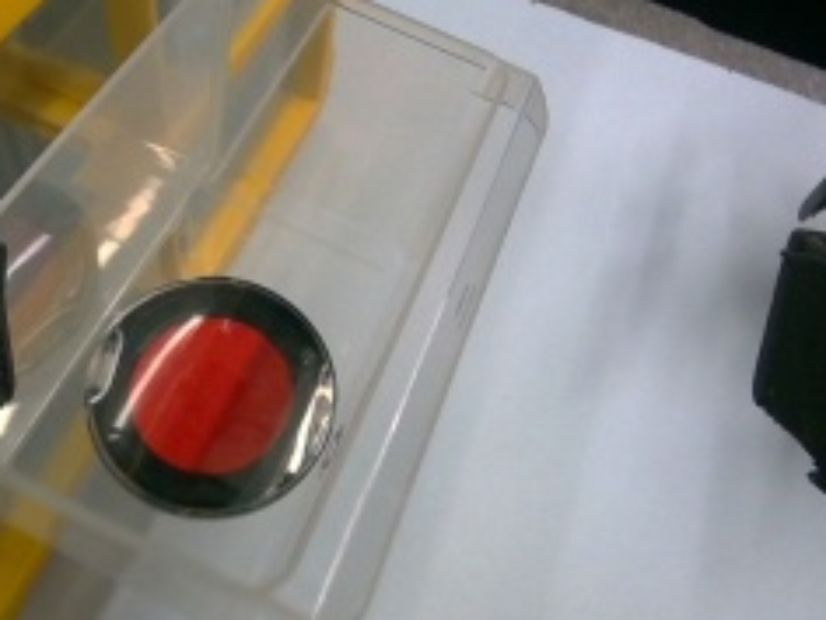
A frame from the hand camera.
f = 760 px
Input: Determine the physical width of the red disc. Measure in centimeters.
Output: 3.8 centimeters.
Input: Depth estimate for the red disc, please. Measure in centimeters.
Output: 18.7 centimeters.
